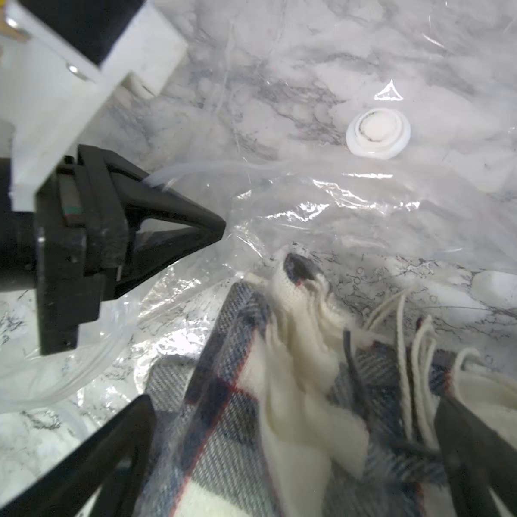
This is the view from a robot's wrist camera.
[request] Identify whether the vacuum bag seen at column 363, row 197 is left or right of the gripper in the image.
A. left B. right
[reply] B
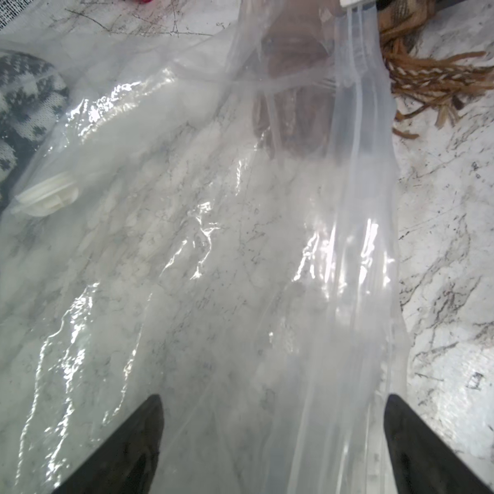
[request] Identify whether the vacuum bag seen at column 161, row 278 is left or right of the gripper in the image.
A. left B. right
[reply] A
